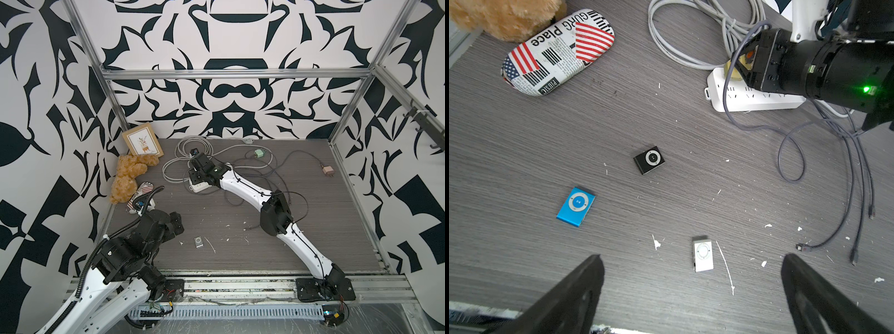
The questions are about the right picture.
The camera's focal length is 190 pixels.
Pick the nearer of the spot at pixel <614, 209> and the spot at pixel <770, 180>. Answer in JSON.
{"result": "spot at pixel <614, 209>"}

Depth reading at the spot at pixel <497, 234>? (in centimeters) Answer in JSON.
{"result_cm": 23.7}

how far past the spot at pixel <714, 316> is the spot at pixel <890, 310>, depth-wise
(in centimeters) Answer in JSON.
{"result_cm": 8.5}

Guess how far the spot at pixel <840, 100> is from the lens. (in centimeters) Answer in JSON.
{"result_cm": 16.9}

Please determine how far apart the spot at pixel <497, 234> and the flag-print case near <557, 52> are. (in centimeters) Answer in JSON.
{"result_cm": 22.4}

